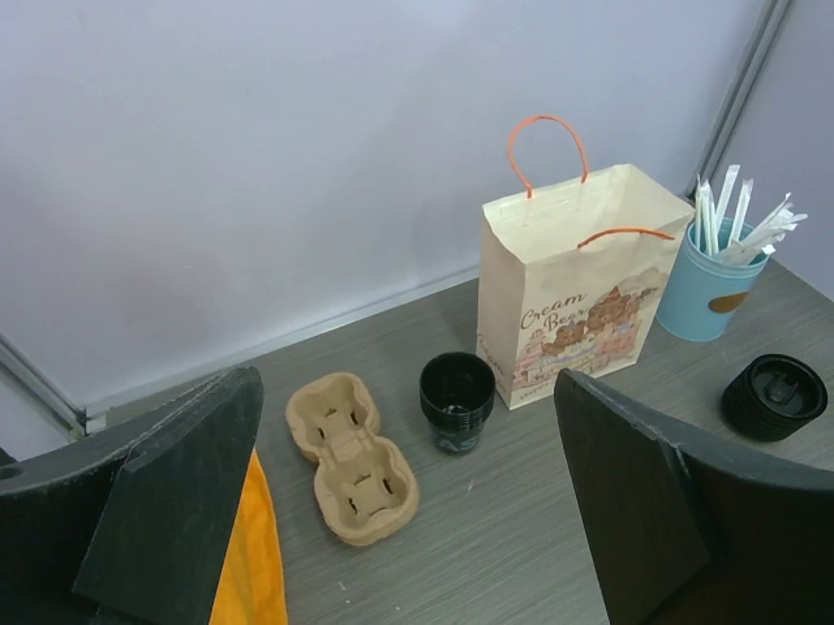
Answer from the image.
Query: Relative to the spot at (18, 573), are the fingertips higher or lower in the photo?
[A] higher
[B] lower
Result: A
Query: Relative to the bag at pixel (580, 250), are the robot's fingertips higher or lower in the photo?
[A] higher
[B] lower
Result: B
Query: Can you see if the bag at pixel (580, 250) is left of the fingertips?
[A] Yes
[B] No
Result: B
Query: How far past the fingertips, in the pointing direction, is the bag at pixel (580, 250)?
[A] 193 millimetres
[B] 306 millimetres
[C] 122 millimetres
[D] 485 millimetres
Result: B
